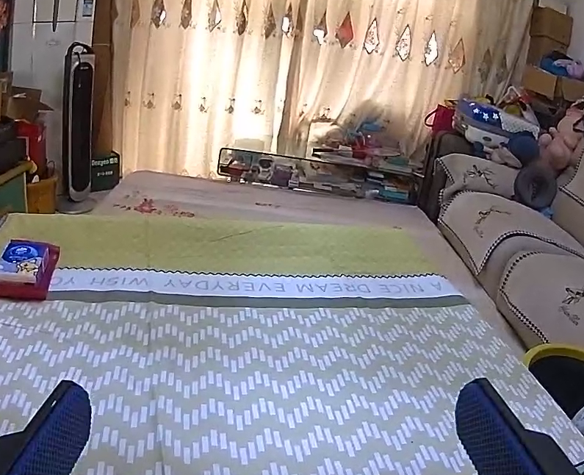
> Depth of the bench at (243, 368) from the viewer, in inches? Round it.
Roughly 16 inches.
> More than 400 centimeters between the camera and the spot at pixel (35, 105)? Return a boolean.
False
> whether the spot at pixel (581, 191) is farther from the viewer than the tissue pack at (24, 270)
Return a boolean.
True
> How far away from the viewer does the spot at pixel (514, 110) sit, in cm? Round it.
It's about 262 centimeters away.
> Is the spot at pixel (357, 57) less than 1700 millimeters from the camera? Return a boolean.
False
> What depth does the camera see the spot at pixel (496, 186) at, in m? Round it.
Roughly 2.20 meters from the viewpoint.
